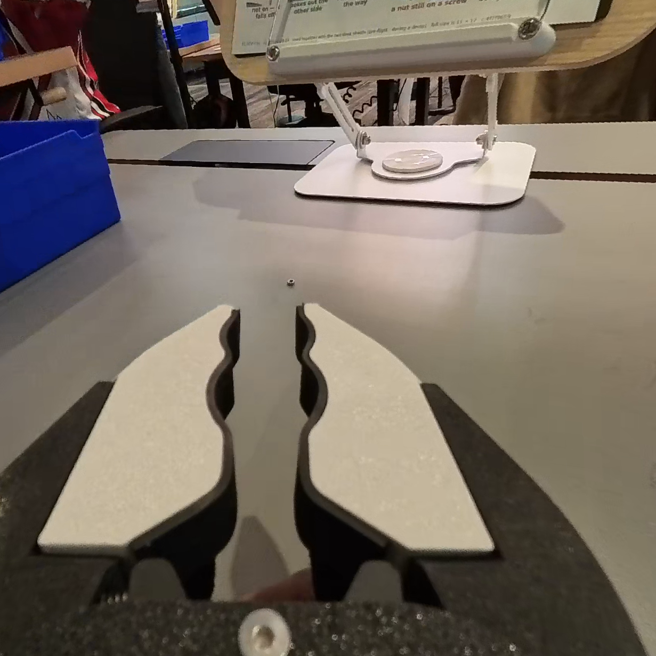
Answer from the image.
> the camera and the spot at (341, 118) less than 100 centimetres apart?
yep
> Depth estimate for the spot at (409, 411), please.
8.9 centimetres
> Does the spot at (621, 84) sit beyond the 320 centimetres mark from the camera?
nope
> Which is nearer to us in this shot, the spot at (275, 571) or the spot at (559, 296)?
the spot at (275, 571)
> I'd like the distance from the camera to the spot at (150, 360).
9.5 centimetres
> What is the direct line distance between the spot at (559, 296) and the spot at (409, 411)?
24.6 centimetres
